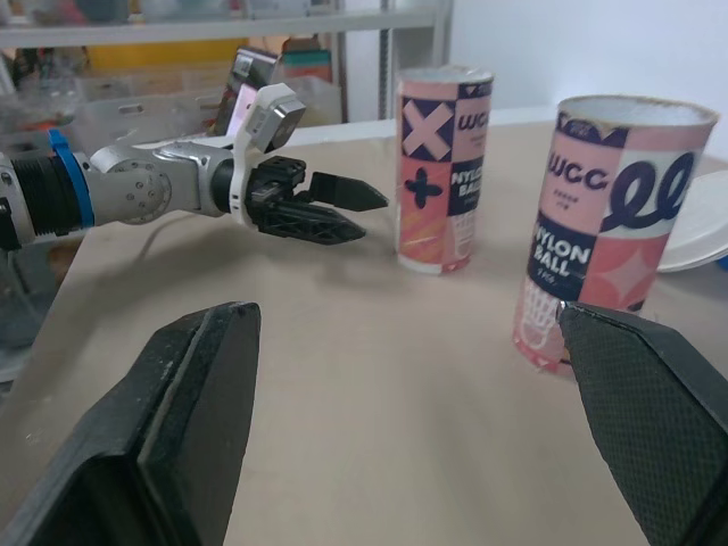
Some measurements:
depth at the surface at (294, 307) - 32 centimetres.
depth at the surface at (140, 196) - 36 centimetres.
depth at the surface at (399, 218) - 35 centimetres.
depth at the surface at (76, 439) - 5 centimetres.
depth at the surface at (346, 251) - 39 centimetres.
depth at the surface at (19, 98) - 112 centimetres.
